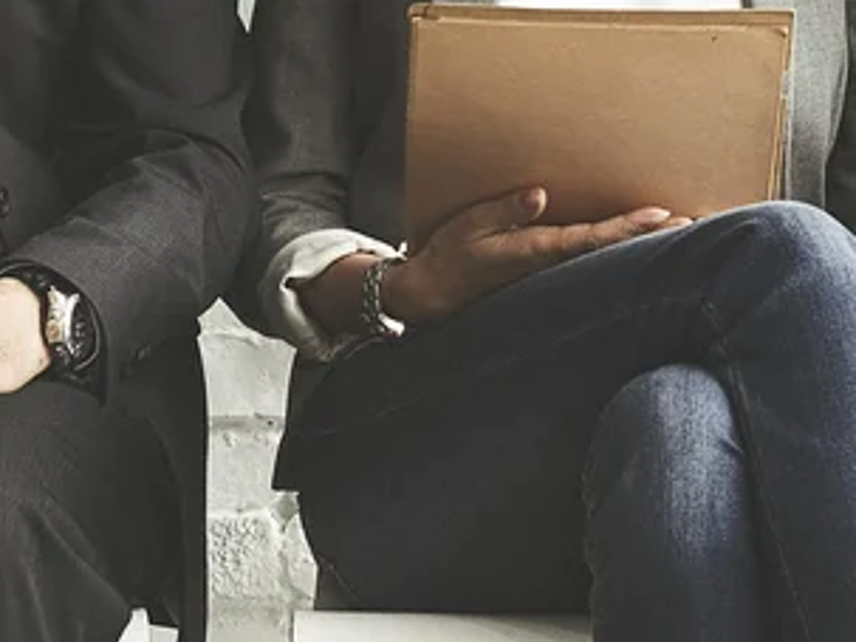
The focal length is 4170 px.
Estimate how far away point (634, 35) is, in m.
2.22
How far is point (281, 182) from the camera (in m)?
2.62
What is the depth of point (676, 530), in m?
2.21
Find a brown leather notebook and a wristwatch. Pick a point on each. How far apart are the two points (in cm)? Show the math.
Brown leather notebook: at (594, 108), depth ≈ 225.4 cm
Wristwatch: at (63, 323), depth ≈ 239.1 cm
Difference in the image plane ≈ 30.3 cm
Depth difference = 239.1 - 225.4 = 13.7 cm
Distance = sqrt(difference in the image plane^2 + depth difference^2) = sqrt(30.3^2 + 13.7^2) = 33.3 cm
